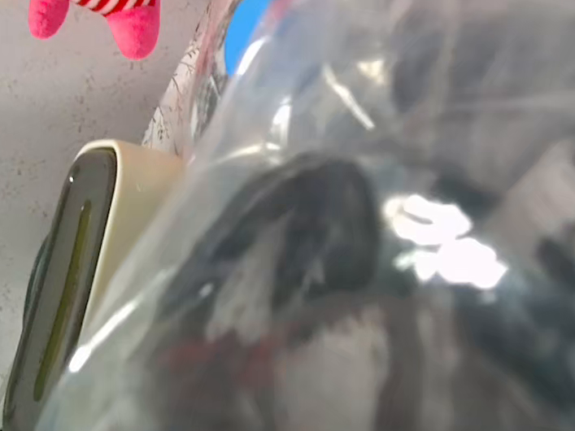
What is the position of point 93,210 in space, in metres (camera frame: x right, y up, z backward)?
(-0.129, 0.005, -0.368)

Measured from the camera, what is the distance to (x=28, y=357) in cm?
40.4

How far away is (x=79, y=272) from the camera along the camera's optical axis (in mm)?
366

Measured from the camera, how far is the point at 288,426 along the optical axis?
9.1cm

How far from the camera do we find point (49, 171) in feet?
1.868

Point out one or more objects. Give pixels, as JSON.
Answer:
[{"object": "black-and-white knit scarf", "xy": [532, 312]}]

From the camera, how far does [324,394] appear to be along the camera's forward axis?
18.0cm

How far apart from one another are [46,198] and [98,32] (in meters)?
0.180

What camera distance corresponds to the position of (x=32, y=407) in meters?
0.377

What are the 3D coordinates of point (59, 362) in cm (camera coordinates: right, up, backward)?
(-14.2, -8.2, -36.0)

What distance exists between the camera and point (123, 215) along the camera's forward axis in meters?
0.339

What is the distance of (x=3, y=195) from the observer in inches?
22.13
